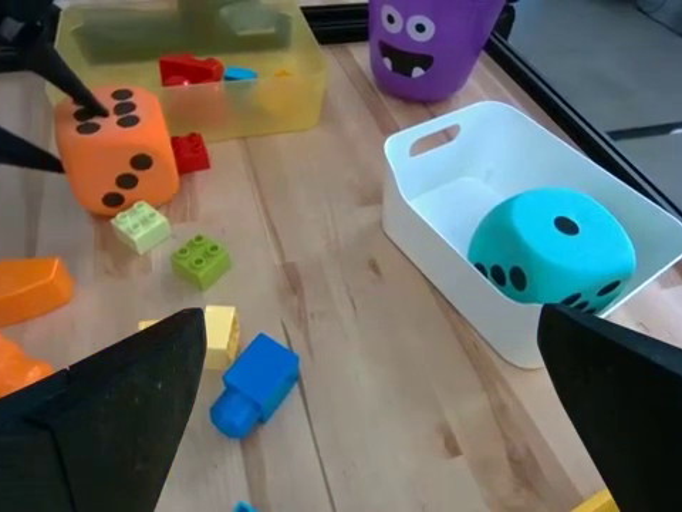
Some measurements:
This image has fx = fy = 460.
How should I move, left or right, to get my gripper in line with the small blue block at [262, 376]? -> My answer: left.
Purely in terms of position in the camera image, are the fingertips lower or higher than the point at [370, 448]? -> The fingertips are higher in the camera image.
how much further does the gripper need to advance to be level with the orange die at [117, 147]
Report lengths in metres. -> About 0.250 metres along the axis.
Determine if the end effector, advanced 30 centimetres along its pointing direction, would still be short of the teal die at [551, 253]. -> Nope.
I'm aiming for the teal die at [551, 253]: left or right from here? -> The answer is right.
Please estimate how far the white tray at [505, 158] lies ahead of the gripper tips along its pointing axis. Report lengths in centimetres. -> 33.0 centimetres ahead.
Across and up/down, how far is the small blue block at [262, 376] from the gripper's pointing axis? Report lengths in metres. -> It's 0.058 metres to the left and 0.112 metres down.
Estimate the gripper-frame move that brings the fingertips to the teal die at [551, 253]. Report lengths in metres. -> In the gripper frame, the offset from the fingertips to the teal die at [551, 253] is 0.120 metres to the right, 0.045 metres down and 0.172 metres forward.
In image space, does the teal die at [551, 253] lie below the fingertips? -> Nope.
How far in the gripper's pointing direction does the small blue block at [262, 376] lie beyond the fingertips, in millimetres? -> About 140 millimetres.
